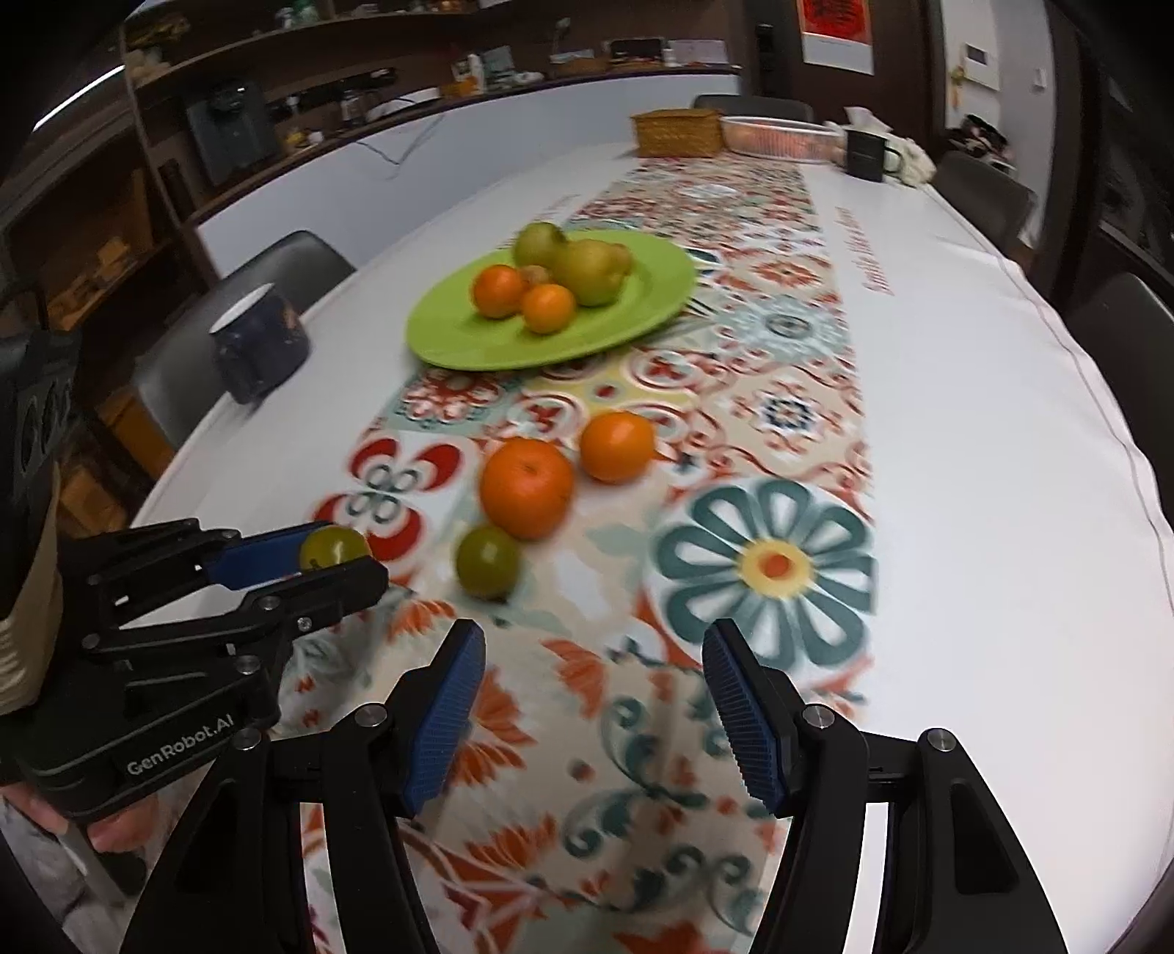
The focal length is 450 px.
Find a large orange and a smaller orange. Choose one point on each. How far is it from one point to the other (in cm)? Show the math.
Large orange: pixel (527, 481), depth ≈ 17.2 cm
Smaller orange: pixel (617, 442), depth ≈ 18.6 cm
Gap in the image plane ≈ 3.9 cm
Depth gap = 18.6 − 17.2 = 1.4 cm
Straight-line distance = √(gap in the image plane² + depth gap²) = √(3.9² + 1.4²) = 4.1 cm
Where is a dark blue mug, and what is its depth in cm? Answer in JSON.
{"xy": [258, 339], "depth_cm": 30.1}
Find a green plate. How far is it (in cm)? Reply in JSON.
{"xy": [446, 329], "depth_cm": 30.4}
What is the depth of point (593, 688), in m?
0.150
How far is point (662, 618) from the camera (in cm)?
16.2
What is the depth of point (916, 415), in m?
0.202
